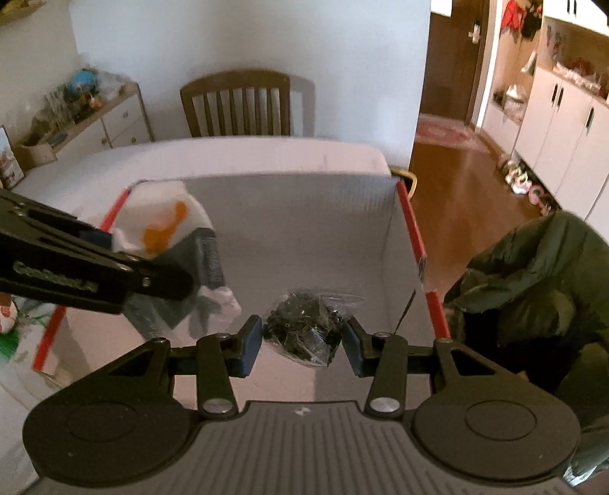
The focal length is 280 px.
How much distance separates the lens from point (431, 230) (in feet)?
4.738

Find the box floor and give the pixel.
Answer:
[361,301]

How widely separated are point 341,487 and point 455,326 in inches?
25.63

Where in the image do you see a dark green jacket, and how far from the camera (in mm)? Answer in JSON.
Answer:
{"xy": [540, 274], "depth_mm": 399}

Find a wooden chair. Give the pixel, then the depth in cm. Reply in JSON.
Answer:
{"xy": [236, 103], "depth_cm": 103.1}

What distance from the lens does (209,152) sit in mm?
508

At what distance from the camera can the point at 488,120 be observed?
2.100 meters

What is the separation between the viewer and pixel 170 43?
2.883ft

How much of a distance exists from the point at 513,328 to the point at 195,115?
128.0 centimetres

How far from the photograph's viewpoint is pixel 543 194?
4.847 feet

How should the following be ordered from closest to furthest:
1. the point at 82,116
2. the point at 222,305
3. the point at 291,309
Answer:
the point at 291,309 < the point at 222,305 < the point at 82,116

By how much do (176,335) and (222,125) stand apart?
114.1cm

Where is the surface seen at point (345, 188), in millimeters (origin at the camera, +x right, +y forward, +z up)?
(40, 255, 60)

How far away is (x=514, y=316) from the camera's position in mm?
449

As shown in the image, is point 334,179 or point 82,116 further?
point 82,116

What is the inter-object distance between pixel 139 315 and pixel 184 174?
1.245ft

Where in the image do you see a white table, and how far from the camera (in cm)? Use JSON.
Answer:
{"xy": [247, 156], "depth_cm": 48.4}

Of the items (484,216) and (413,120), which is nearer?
(413,120)

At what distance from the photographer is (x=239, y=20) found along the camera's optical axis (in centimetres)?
82.3

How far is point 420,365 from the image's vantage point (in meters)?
0.084

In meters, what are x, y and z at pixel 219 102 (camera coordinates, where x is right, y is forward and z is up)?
(-0.340, 1.024, 0.625)
